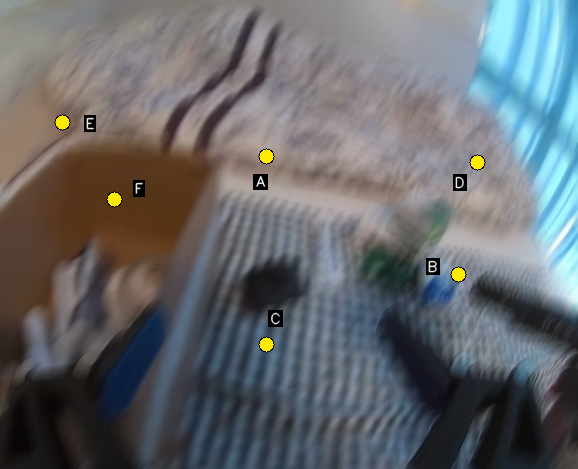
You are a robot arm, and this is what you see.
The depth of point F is 11.1 in.
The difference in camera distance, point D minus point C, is 10.5 in.
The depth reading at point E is 19.8 in.
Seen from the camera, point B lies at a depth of 15.0 in.
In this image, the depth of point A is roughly 19.0 in.
